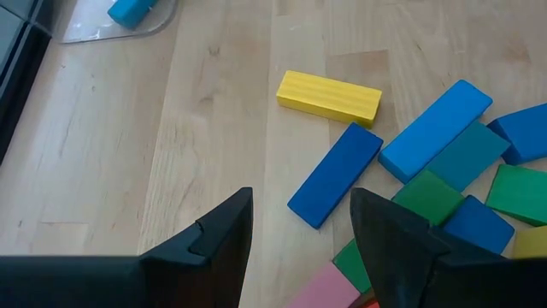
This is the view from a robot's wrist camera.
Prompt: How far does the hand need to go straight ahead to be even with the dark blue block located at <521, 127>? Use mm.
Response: 64

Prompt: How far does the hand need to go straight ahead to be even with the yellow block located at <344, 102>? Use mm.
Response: 98

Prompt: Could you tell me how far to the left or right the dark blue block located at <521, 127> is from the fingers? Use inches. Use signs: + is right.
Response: 5.4

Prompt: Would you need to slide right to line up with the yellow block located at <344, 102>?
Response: Yes

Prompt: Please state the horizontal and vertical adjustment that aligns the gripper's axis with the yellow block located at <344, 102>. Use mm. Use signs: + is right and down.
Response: [38, -25]

